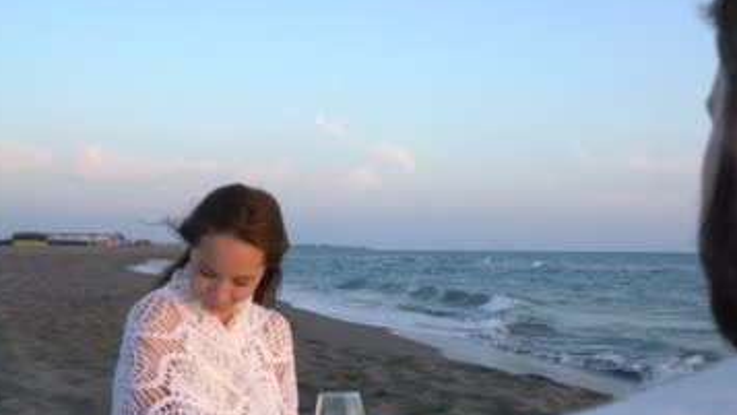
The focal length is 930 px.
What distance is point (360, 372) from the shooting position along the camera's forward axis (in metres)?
9.95

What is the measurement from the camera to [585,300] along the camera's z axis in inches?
924

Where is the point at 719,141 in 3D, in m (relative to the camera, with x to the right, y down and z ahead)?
(0.30, -0.06, 0.79)

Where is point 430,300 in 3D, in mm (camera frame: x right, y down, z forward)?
(1590, 2385, 23584)

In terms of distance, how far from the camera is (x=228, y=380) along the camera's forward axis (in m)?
3.34

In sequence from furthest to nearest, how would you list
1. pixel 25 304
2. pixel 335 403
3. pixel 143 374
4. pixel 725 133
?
pixel 25 304 → pixel 143 374 → pixel 335 403 → pixel 725 133

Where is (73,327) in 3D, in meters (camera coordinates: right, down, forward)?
(-4.24, 1.73, 13.47)

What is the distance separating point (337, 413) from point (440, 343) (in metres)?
11.4

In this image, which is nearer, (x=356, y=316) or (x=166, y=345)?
(x=166, y=345)

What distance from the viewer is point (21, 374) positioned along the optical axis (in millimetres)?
8950

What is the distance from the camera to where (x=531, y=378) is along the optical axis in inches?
396

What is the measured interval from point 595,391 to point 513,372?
3.89 feet

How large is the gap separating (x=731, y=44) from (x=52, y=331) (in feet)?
42.8

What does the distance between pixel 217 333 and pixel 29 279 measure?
25.1 m

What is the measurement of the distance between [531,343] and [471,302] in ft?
28.3

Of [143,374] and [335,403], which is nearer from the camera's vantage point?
[335,403]

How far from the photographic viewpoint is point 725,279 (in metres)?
0.81

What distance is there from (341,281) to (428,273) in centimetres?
821

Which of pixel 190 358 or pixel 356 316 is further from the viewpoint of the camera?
pixel 356 316

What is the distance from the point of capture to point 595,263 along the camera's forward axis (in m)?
56.8

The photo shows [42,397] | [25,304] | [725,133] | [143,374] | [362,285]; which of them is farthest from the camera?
[362,285]

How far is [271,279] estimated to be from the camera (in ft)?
12.7

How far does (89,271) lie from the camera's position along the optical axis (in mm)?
33147
